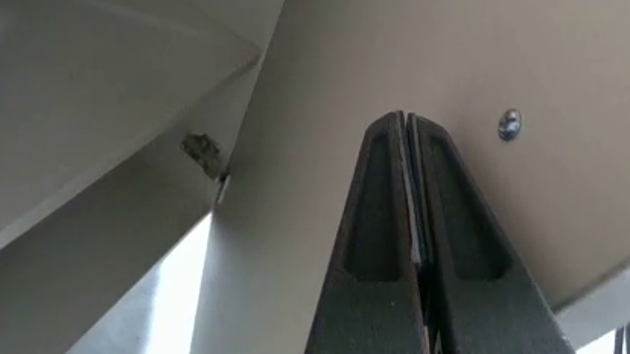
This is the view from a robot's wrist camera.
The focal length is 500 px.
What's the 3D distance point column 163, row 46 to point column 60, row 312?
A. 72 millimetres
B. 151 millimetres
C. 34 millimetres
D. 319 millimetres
D
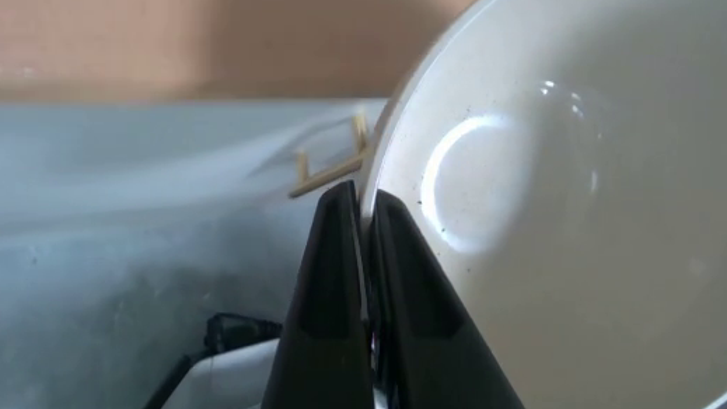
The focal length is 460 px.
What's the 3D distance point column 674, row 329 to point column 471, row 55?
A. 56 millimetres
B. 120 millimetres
B
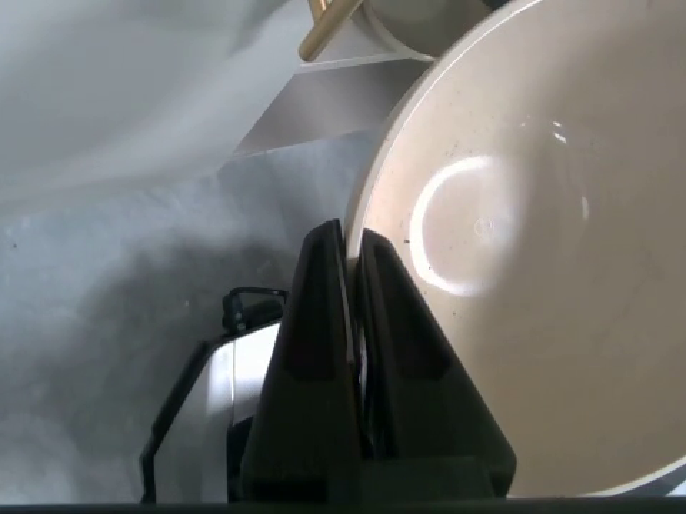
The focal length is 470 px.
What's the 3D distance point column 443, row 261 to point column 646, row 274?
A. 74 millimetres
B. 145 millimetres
A
